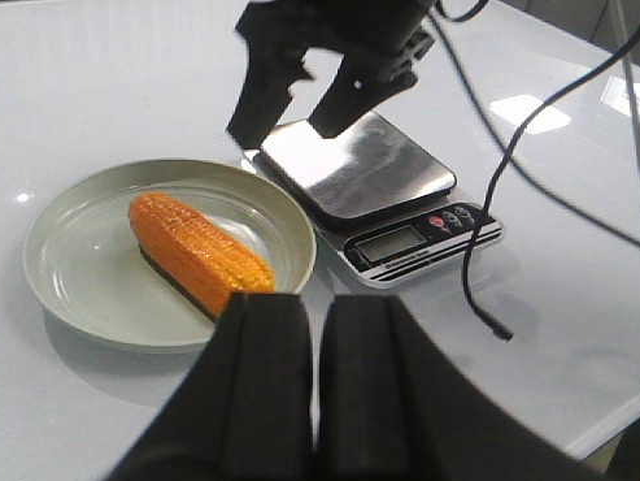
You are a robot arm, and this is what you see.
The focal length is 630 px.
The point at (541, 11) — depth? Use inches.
That's 45.2 inches.
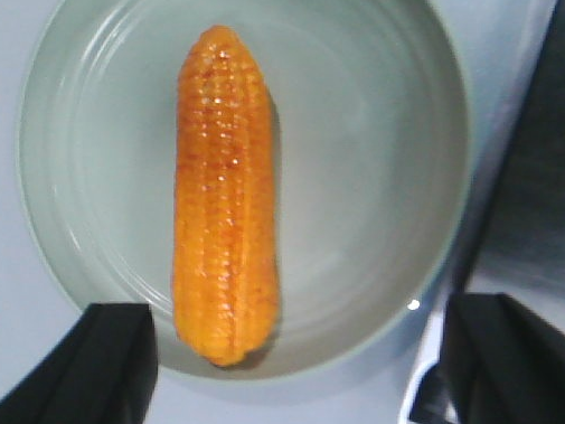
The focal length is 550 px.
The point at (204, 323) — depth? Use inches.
That's 8.4 inches.
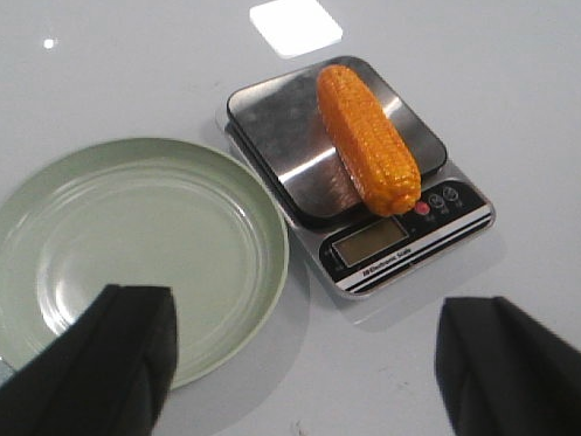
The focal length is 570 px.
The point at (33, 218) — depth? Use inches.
That's 16.1 inches.
